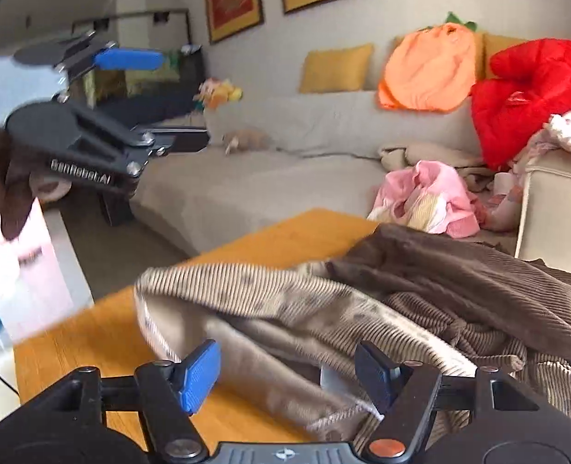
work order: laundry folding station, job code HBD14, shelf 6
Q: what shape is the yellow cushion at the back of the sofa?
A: it's roughly rectangular.
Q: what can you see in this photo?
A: there's a sofa with cushions and piles of clothes on it, a wooden table with striped and brown clothes, framed pictures on the wall, and black robot gripper parts.
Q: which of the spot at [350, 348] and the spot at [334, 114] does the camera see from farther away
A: spot at [334, 114]
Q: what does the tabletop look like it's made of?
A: it looks like it's made of wood.
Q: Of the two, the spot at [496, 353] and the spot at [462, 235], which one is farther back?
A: spot at [462, 235]
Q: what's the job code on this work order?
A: the job code is HBD14.
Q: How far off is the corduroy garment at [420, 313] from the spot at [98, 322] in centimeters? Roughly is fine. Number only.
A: 34
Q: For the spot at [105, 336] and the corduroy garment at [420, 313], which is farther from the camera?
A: spot at [105, 336]
